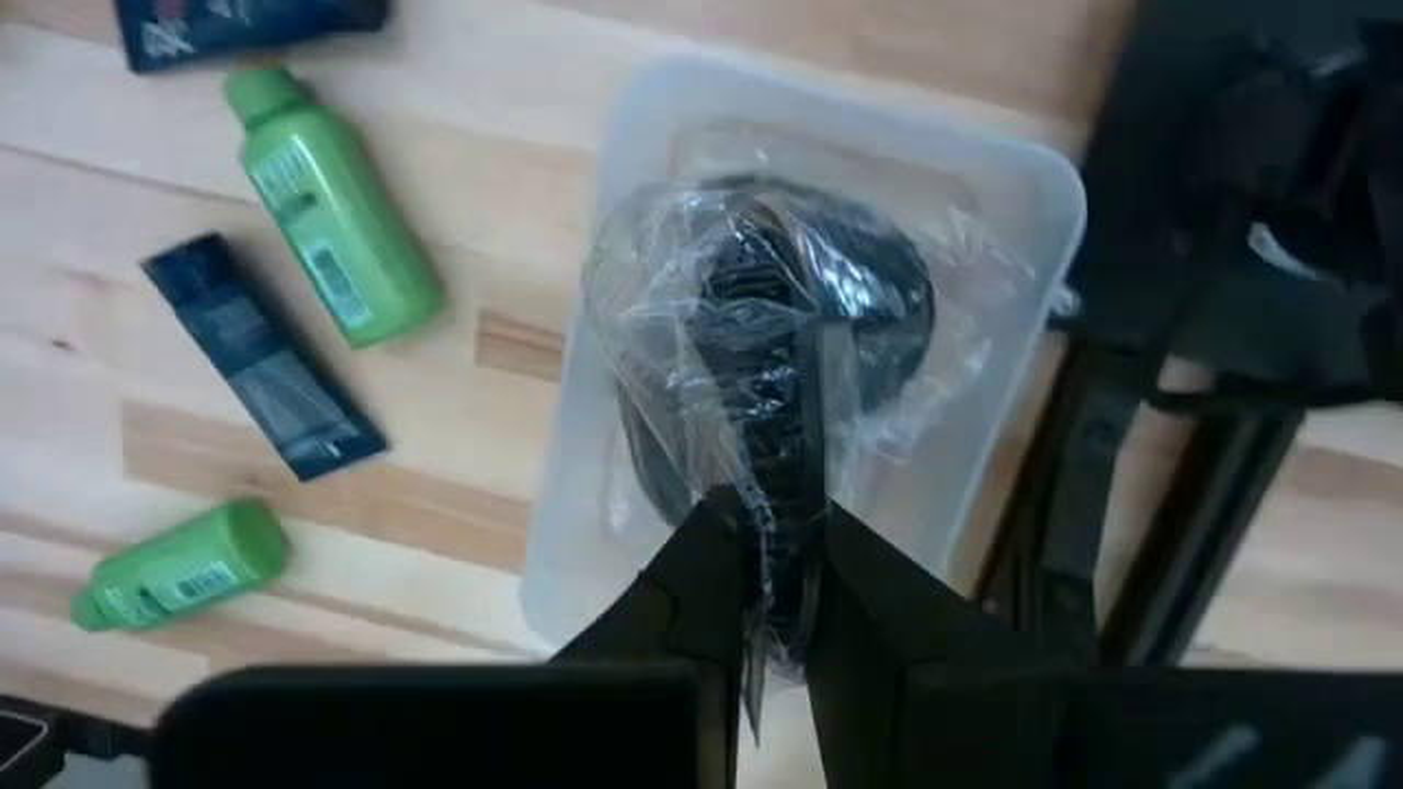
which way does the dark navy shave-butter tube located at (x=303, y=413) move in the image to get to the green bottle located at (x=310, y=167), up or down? up
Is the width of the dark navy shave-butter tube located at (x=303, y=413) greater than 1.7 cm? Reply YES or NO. YES
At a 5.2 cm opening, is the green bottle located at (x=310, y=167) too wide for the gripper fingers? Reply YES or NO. NO
